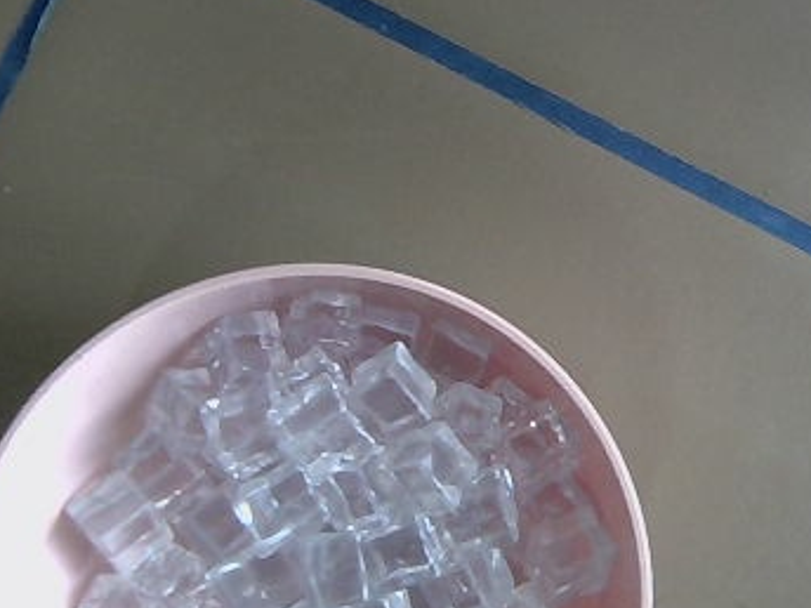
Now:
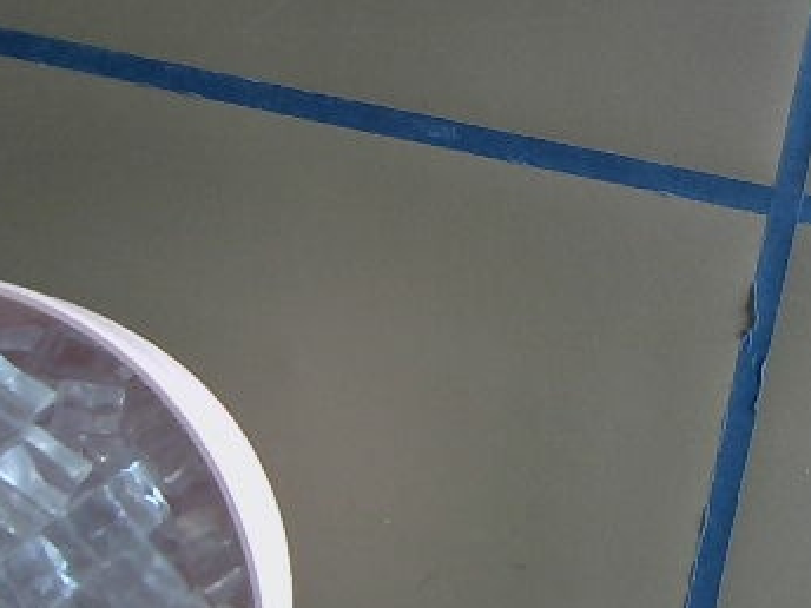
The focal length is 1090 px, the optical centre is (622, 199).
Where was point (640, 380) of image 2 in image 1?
out of view
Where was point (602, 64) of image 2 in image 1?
out of view
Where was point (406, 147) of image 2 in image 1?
[739, 225]
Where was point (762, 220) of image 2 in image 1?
out of view
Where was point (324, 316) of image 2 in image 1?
[629, 353]
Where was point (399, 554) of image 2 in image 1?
hidden
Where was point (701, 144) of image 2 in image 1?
out of view
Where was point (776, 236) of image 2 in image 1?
out of view
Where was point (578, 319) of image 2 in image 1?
out of view
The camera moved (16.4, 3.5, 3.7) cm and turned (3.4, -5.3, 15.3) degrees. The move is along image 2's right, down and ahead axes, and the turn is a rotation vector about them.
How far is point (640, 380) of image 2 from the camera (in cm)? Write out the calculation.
In image 1: out of view, so can't triangulate
Estimated depth ≈ 37.3 cm
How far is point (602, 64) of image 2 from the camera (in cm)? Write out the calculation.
In image 1: out of view, so can't triangulate
Estimated depth ≈ 37.9 cm
